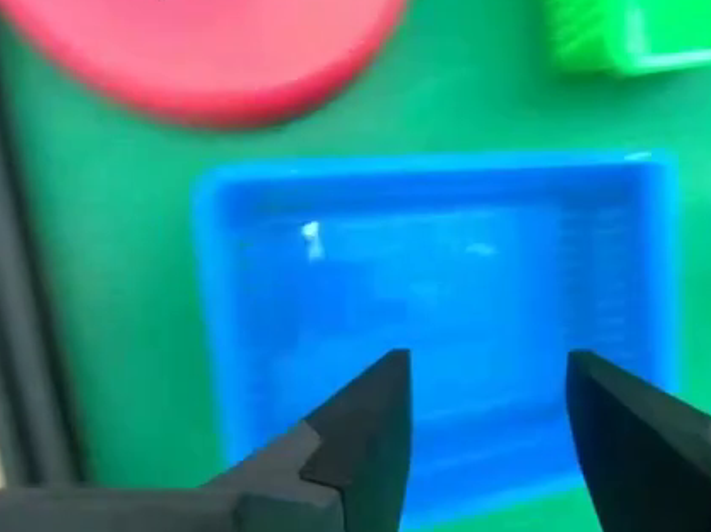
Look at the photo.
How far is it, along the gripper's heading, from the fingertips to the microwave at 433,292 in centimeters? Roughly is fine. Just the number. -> No microwave in this image.
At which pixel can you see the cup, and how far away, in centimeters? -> Not found.
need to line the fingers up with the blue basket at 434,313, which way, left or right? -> left
